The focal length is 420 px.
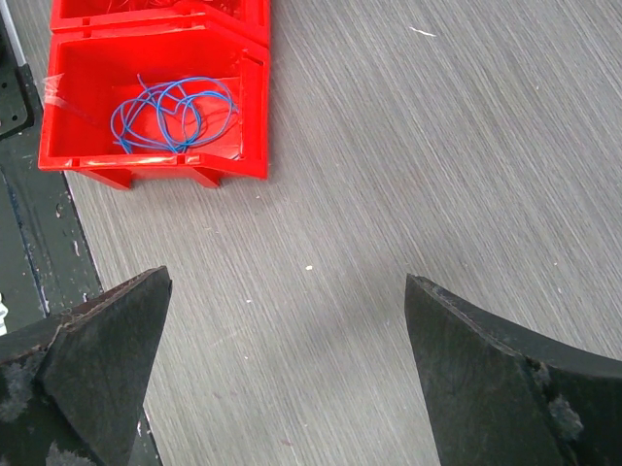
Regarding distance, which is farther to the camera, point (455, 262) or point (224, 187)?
point (224, 187)

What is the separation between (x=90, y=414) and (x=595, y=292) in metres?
0.38

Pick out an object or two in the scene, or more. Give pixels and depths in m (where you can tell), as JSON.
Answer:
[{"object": "blue cables", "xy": [171, 111]}, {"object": "tray", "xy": [155, 165], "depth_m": 0.319}]

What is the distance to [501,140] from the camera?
14.61 inches

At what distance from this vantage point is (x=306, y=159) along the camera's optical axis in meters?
0.39

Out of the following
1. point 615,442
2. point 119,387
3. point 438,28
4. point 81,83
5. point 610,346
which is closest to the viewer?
point 615,442

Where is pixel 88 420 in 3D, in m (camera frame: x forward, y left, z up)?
(0.091, 0.050, -0.042)

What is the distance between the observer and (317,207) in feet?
1.25

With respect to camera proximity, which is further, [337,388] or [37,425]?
[337,388]

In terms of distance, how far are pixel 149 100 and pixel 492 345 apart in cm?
40.7

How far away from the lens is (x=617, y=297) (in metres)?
0.34

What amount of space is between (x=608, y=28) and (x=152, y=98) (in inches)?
16.50

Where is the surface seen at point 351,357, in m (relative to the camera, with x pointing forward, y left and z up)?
(0.361, -0.034, -0.107)

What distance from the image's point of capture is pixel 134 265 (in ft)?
1.29

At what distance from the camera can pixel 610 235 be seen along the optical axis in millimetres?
352

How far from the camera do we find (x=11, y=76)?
42.5 cm

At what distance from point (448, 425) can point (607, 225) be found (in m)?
0.32

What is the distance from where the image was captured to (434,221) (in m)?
0.37
